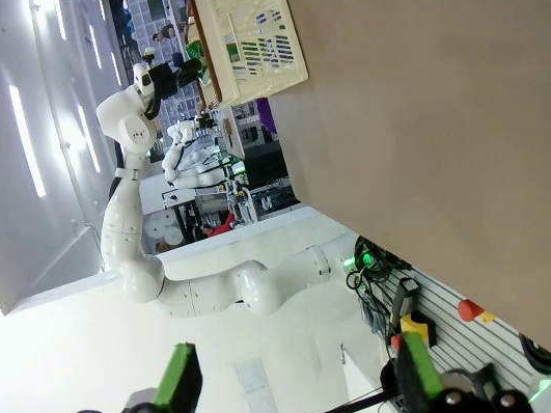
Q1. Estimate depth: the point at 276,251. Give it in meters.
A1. 1.99 m

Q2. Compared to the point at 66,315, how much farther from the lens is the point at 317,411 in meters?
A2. 0.61 m

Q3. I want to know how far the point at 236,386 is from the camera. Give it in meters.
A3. 2.14 m

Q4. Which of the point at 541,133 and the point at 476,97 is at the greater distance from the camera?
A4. the point at 476,97

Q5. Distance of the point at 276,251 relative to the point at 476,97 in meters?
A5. 1.69 m

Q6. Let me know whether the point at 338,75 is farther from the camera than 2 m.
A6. no

